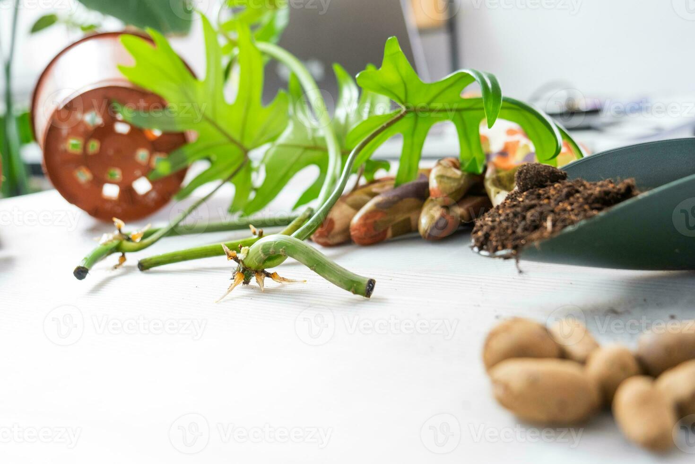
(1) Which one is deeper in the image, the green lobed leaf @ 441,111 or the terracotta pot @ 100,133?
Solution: the terracotta pot
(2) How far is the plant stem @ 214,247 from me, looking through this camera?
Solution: approximately 47.1cm
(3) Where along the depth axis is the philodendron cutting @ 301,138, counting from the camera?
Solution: approximately 57.8cm
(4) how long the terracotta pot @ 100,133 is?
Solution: approximately 13.5cm
